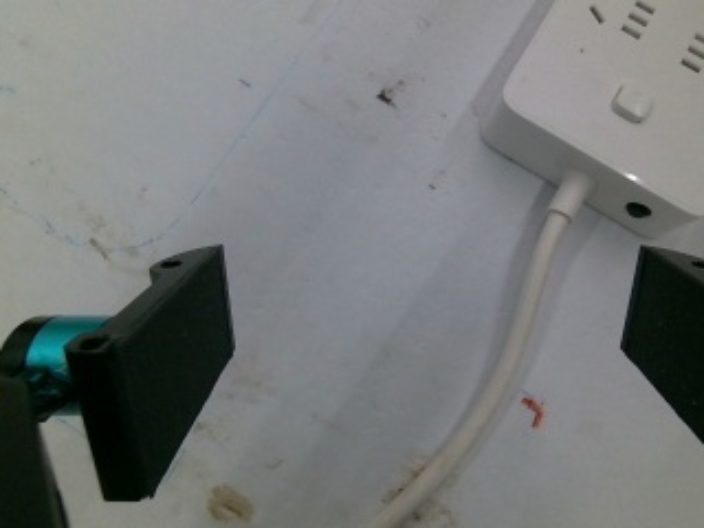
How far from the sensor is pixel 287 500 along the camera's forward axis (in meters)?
0.17

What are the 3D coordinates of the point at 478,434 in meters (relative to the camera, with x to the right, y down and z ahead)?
(0.045, 0.061, 0.168)

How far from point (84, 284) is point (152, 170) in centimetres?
5.1

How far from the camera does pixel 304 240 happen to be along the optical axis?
188 mm

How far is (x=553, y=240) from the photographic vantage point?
170 millimetres

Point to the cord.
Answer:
(518, 331)

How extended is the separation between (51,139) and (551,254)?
200 mm

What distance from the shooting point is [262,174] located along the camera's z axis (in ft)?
0.64

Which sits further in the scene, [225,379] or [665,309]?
[225,379]

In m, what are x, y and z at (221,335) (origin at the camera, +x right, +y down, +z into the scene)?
(-0.028, 0.015, 0.105)

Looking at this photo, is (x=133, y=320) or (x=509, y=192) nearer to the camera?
(x=133, y=320)

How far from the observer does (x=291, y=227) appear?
0.620 ft

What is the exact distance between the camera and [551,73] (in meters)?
0.17

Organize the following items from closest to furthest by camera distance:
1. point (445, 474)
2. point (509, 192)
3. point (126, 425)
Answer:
point (126, 425) → point (445, 474) → point (509, 192)

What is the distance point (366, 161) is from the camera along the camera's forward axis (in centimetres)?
19.4

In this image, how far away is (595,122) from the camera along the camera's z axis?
0.536 feet

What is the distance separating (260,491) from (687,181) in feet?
0.61

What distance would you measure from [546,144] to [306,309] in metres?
0.11
